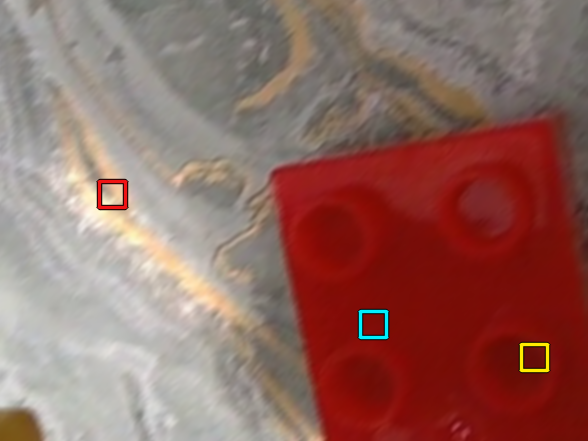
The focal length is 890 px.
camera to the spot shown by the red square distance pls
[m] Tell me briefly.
I'd estimate 0.130 m.
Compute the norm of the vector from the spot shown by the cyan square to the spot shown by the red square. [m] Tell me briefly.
0.049 m
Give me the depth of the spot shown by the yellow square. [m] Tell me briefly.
About 0.092 m.
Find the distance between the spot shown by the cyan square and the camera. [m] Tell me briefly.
0.098 m or so.
